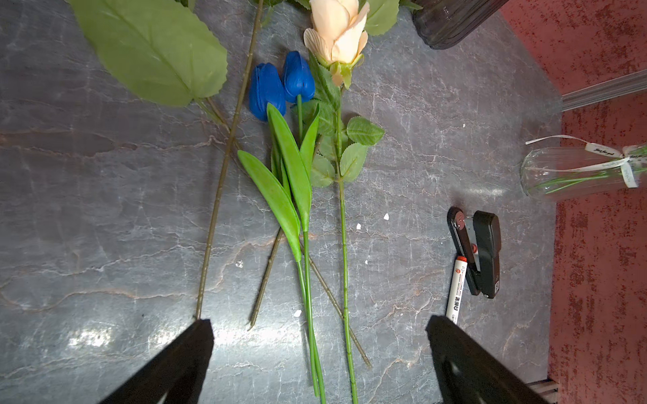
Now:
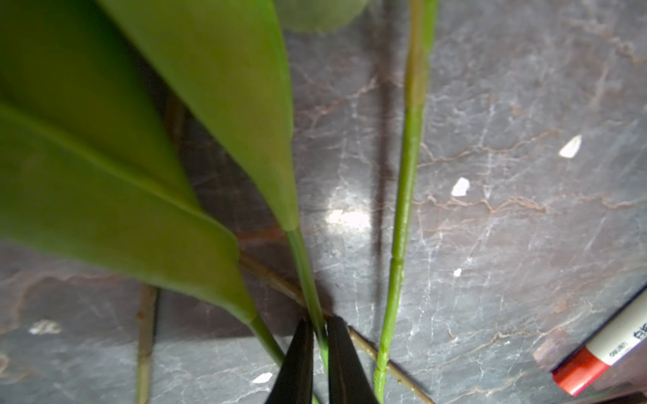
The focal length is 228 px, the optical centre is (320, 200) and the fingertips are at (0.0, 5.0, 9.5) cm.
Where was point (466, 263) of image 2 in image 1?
[368, 257]
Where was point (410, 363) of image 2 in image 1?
[359, 319]
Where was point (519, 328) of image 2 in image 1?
[403, 304]
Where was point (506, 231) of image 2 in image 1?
[377, 245]
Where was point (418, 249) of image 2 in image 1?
[350, 248]
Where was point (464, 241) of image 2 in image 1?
[364, 247]
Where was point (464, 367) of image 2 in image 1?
[386, 331]
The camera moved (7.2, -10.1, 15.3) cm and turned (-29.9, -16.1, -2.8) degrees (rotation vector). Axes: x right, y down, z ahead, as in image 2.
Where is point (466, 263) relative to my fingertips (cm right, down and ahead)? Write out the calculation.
In image 1: (368, 257)
Lens distortion: small
With the camera's turn undone = (368, 257) rotated by (29.9, 16.1, 2.8) degrees = (443, 138)
Disparity in y = 138 - 263 = -125 px
Pixels from centre = 138 - 200 = -62 px
Depth = (focal length × move down - pixels from centre × move ahead) / disparity = (228 × (-10.1) - (-62) × 15.3) / (-125) = (-2302.8 - (-948.6)) / (-125) = -1354.2 / (-125) = 10.8 cm
Right of the camera ≈ 6.9 cm
Down from the camera ≈ 2.8 cm
Offset = (right, down, depth) - fingertips = (6.9, 2.8, 10.8) - (0.0, 5.0, 9.5) = (6.9, -2.2, 1.3) cm
Between the fingers? no
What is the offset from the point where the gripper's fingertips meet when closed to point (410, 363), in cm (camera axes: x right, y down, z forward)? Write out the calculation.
In image 1: (359, 319)
Lens distortion: small
With the camera's turn undone = (359, 319) rotated by (29.9, 16.1, 2.8) degrees = (419, 197)
Disparity in y = 197 - 363 = -166 px
Pixels from centre = 197 - 200 = -3 px
Depth = (focal length × move down - pixels from centre × move ahead) / disparity = (228 × (-10.1) - (-3) × 15.3) / (-166) = (-2302.8 - (-45.9)) / (-166) = -2256.9 / (-166) = 13.6 cm
Right of the camera ≈ 5.4 cm
Down from the camera ≈ 9.1 cm
Offset = (right, down, depth) - fingertips = (5.4, 9.1, 13.6) - (0.0, 5.0, 9.5) = (5.4, 4.1, 4.1) cm
Between the fingers? no
